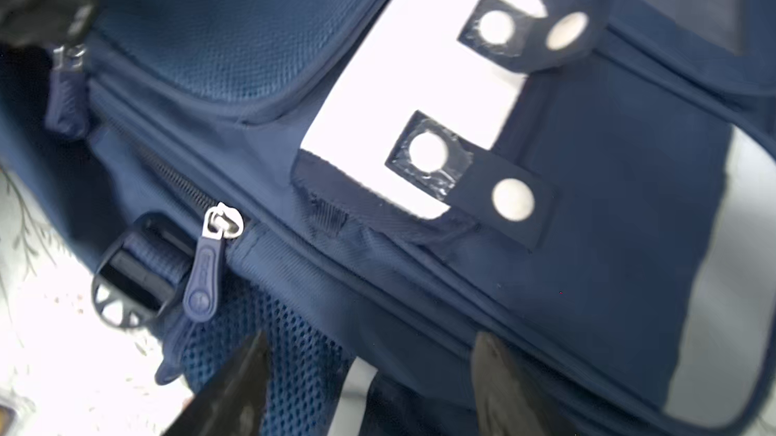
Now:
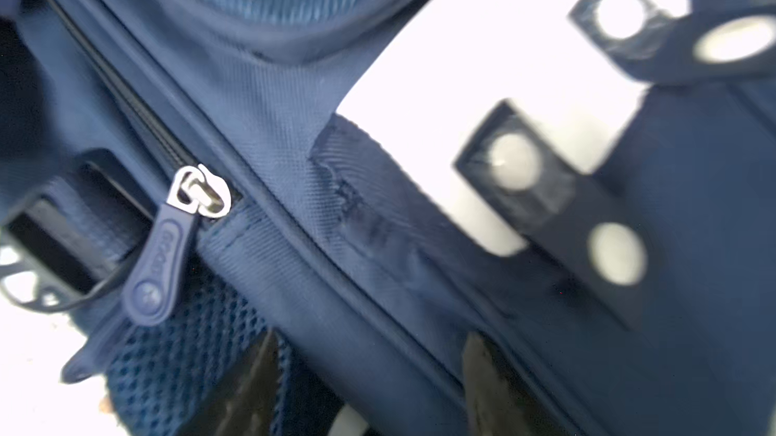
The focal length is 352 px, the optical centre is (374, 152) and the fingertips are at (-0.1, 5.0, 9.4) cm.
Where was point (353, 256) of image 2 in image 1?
[333, 244]
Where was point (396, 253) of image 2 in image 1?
[355, 234]
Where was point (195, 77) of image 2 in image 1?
[207, 146]
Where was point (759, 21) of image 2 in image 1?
[577, 15]
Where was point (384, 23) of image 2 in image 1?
[320, 83]
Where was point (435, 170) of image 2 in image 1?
[372, 170]
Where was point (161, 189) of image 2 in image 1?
[197, 227]
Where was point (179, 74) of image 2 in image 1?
[196, 146]
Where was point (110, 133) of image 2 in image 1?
[157, 196]
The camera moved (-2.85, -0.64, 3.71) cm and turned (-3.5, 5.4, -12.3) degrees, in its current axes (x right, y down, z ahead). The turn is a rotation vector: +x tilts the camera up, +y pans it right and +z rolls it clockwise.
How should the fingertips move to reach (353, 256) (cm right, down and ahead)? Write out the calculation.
Same point in image 1: (333, 244)
Lens distortion: small
Without the rotation = (333, 244) rotated by (3.5, -5.4, 12.3) degrees = (283, 209)
Parallax in x = 283 - 353 = -70 px
Pixels from centre = 283 - 374 = -91 px
Depth = (focal length * move right - pixels from centre * move ahead) / parallax = (352 * (-2.85) - (-91) * 3.71) / (-70) = (-1003.2 - (-337.61)) / (-70) = -665.59 / (-70) = 9.5 cm
Right of the camera: about -0.6 cm
Down from the camera: about 2.6 cm
From the fingertips = (right, down, depth) - fingertips = (-0.6, 2.6, 9.5) - (-0.1, 5.0, 9.4) = (-0.5, -2.4, 0.1) cm
Between the fingers? no
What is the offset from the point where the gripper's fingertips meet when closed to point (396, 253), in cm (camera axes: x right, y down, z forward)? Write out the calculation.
Same point in image 1: (355, 234)
Lens distortion: small
Without the rotation = (355, 234) rotated by (3.5, -5.4, 12.3) degrees = (307, 203)
Parallax in x = 307 - 396 = -89 px
Pixels from centre = 307 - 374 = -67 px
Depth = (focal length * move right - pixels from centre * move ahead) / parallax = (352 * (-2.85) - (-67) * 3.71) / (-89) = (-1003.2 - (-248.57)) / (-89) = -754.63 / (-89) = 8.5 cm
Right of the camera = (x - centre x) * depth / focal length = (396 - 374) * 8.5 / 352 = 0.5 cm
Down from the camera = (y - centre y) * depth / focal length = (253 - 152) * 8.5 / 352 = 2.4 cm
From the fingertips = (right, down, depth) - fingertips = (0.5, 2.4, 8.5) - (-0.1, 5.0, 9.4) = (0.6, -2.6, -0.9) cm
Between the fingers? no
